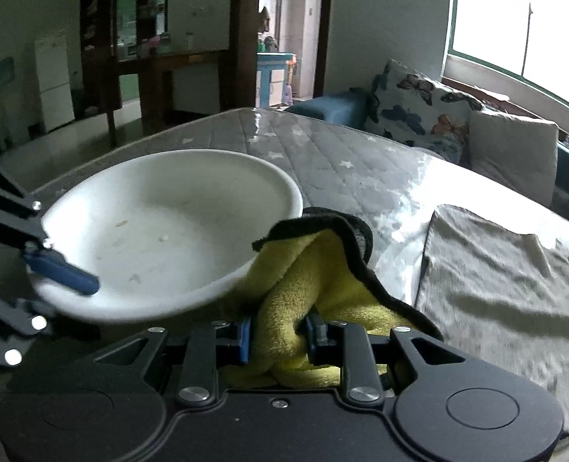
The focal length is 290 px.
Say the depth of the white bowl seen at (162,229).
Close to 0.250 meters.

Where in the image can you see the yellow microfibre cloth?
(299,283)

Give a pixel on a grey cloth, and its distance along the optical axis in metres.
(504,283), 0.225 meters

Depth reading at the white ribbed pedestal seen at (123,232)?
There isn't a white ribbed pedestal in this view.

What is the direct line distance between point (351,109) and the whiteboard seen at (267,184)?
I don't see the whiteboard anywhere in the frame.

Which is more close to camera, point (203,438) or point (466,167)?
Pretty sure it's point (203,438).

